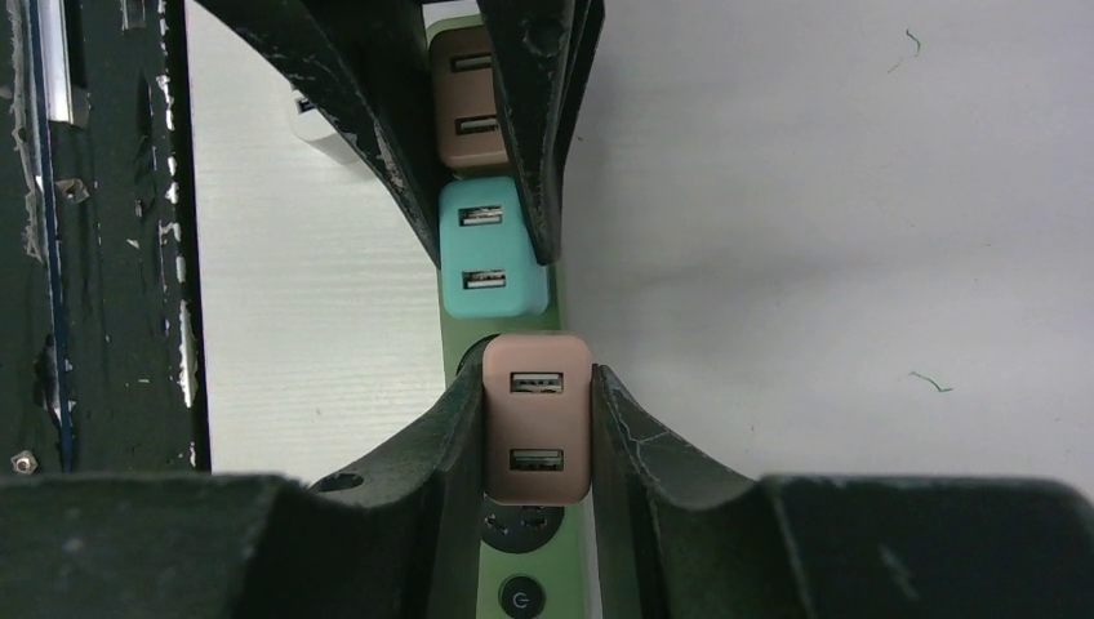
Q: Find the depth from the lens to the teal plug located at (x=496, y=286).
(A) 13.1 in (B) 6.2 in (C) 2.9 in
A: (B) 6.2 in
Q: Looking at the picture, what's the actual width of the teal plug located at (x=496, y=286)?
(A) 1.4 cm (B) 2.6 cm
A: (B) 2.6 cm
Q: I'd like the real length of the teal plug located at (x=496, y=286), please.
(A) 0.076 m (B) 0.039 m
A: (B) 0.039 m
